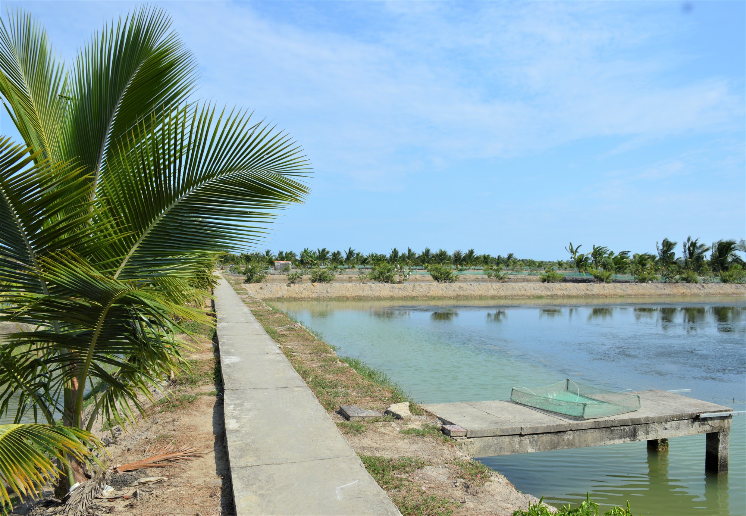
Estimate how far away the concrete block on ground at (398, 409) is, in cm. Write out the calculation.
Endpoints: (384, 412), (410, 412)
Real size ≈ 29.6 cm
Apparent size = 410 - 384 = 26 px
Focal length ≈ 500 px
Distance from the camera = focal length * real size / apparent size = 500 * 29.6 / 26 = 569.2 cm
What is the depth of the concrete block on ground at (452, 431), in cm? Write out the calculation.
Endpoints: (441, 430), (467, 430)
Real size ≈ 27.1 cm
Apparent size = 467 - 441 = 26 px
Distance from the camera = focal length * real size / apparent size = 500 * 27.1 / 26 = 521.2 cm
